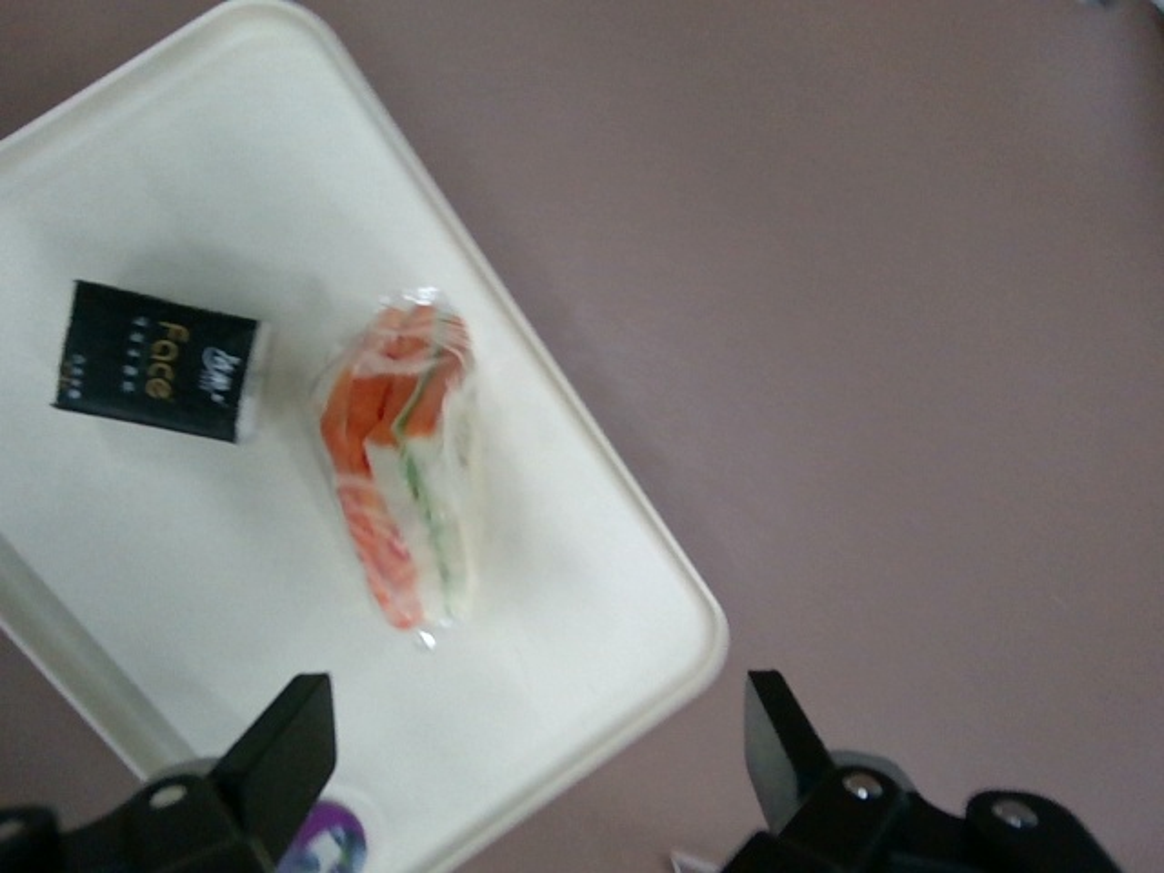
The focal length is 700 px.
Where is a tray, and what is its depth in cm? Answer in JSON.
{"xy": [231, 173], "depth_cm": 30.9}
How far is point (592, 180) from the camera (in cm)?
33.3
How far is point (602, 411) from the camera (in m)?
0.346
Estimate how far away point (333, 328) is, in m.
0.322
